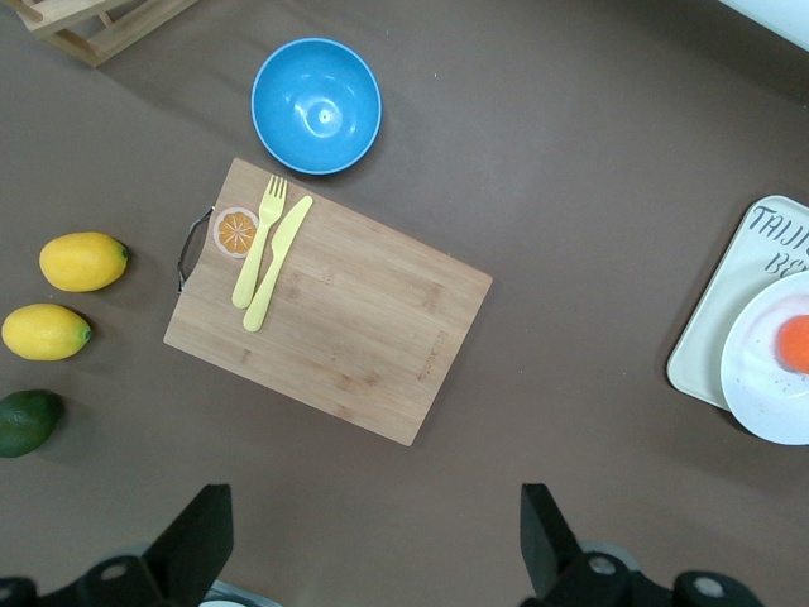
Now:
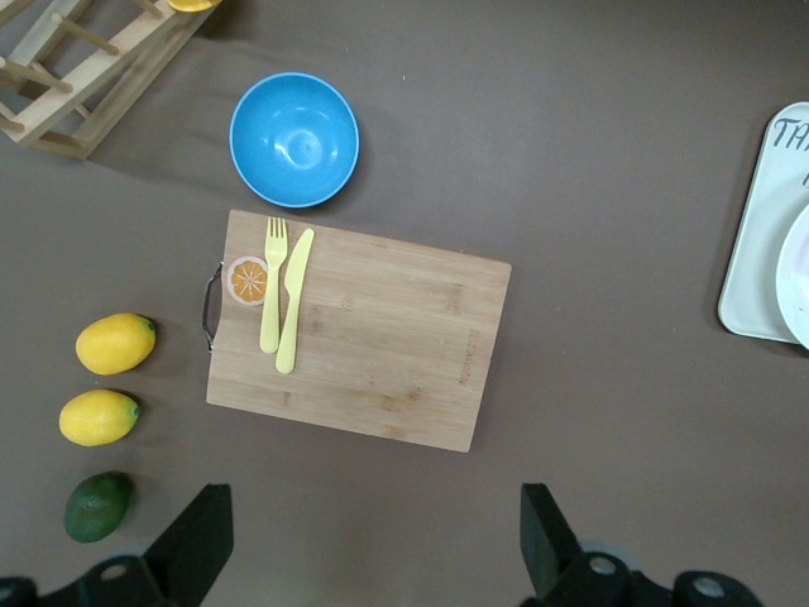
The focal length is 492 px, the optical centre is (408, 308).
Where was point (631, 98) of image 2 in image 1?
[637, 151]
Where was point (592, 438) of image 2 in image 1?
[527, 457]
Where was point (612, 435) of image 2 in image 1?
[546, 459]
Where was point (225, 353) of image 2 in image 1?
[195, 297]
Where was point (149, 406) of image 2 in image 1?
[102, 333]
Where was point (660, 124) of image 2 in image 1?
[657, 182]
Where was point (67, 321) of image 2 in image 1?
[35, 227]
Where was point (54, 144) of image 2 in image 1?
[68, 44]
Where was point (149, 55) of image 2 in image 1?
out of view
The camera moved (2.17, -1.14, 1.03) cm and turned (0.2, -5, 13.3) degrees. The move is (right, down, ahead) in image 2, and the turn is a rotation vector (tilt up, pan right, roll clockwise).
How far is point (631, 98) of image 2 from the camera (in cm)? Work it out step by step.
In image 1: (637, 151)
Lens distortion: small
With the camera's turn undone = (637, 151) rotated by (-0.2, 5, -13.3) degrees = (646, 91)
Shift in x = 646 - 631 = 15 px
Pixels from centre = 646 - 408 = 238 px
Depth = (focal length * move right - pixels from centre * move ahead) / shift = (492 * 2.17 - 238 * 1.03) / 15 = (1067.64 - 245.14) / 15 = 822.5 / 15 = 54.8 cm
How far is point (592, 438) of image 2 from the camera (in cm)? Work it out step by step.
In image 1: (527, 457)
Lens distortion: small
With the camera's turn undone = (527, 457) rotated by (-0.2, 5, -13.3) degrees = (606, 426)
Shift in x = 606 - 592 = 14 px
Pixels from centre = 606 - 408 = 198 px
Depth = (focal length * move right - pixels from centre * move ahead) / shift = (492 * 2.17 - 198 * 1.03) / 14 = (1067.64 - 203.94) / 14 = 863.7 / 14 = 61.7 cm
